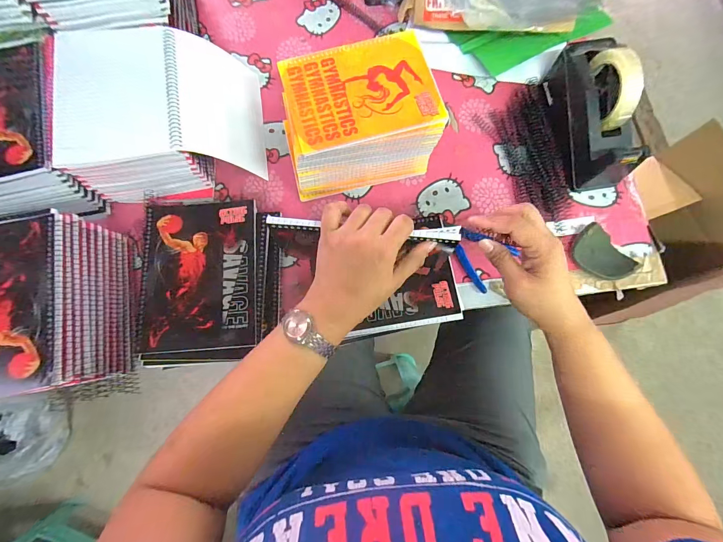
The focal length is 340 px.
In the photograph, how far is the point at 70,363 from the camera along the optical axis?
0.384 m

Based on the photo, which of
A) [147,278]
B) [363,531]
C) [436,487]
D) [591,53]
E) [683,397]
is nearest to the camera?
[363,531]

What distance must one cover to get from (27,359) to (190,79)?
397mm

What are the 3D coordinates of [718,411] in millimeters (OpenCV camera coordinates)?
(1210, 475, 1162)

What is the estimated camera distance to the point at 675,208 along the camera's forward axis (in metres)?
0.845

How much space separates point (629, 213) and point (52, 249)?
2.588ft

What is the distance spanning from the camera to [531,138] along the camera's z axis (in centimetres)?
55.8

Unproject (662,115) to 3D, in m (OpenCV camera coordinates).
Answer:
(1.491, -0.771, 1.698)

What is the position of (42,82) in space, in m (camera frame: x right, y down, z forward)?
(-0.418, -0.247, 0.449)

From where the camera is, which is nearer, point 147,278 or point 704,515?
point 704,515

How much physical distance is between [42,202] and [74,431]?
3.212 ft

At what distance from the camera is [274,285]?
1.608 feet

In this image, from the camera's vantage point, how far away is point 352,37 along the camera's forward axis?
610mm

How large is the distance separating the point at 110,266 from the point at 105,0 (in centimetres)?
35.0

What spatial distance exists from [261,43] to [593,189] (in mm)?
611

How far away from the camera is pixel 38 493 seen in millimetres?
1109

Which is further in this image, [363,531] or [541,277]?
[541,277]

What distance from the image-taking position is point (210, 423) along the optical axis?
0.302m

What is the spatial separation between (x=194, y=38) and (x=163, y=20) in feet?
0.141

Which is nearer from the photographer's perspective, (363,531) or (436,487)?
(363,531)

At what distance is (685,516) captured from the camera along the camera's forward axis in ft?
0.976

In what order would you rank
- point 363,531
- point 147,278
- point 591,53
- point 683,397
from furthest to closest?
1. point 683,397
2. point 591,53
3. point 147,278
4. point 363,531

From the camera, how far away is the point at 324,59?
473 mm
